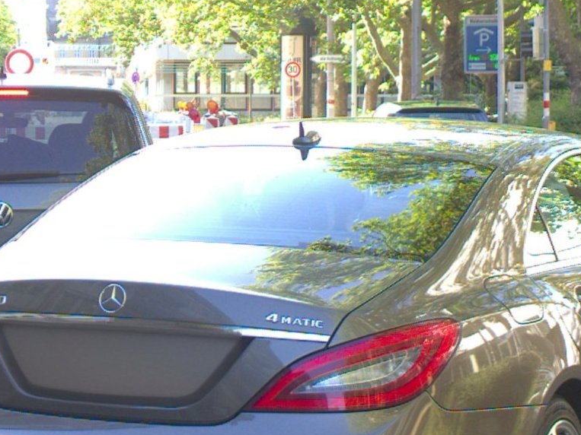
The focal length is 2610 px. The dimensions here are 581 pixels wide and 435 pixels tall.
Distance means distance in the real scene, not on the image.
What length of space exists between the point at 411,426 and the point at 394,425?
0.10 meters

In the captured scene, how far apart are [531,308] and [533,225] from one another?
32 centimetres

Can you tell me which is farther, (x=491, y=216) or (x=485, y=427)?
(x=491, y=216)

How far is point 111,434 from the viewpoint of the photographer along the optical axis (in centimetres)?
689

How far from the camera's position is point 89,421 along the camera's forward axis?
700 centimetres

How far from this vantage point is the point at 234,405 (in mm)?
6725

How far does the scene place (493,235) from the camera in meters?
7.43

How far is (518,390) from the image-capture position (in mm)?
7108

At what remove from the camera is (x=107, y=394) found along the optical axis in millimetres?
6910

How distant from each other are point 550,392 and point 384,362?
2.43 ft

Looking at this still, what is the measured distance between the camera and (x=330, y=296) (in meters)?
6.83

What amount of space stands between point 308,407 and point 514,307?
88 centimetres

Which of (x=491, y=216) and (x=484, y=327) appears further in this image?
(x=491, y=216)

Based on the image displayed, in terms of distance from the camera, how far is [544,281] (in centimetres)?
768

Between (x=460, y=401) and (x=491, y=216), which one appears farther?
(x=491, y=216)

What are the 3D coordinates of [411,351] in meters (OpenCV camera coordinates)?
(0.31, 0.35, 6.81)

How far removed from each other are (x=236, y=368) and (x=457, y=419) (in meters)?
0.58

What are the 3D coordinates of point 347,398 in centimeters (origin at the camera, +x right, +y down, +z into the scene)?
(15, 46, 678)

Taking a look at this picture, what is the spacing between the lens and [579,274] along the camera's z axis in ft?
25.8

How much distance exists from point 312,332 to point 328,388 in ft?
0.55

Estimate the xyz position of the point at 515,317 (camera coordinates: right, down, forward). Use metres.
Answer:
(0.62, 0.27, 7.22)
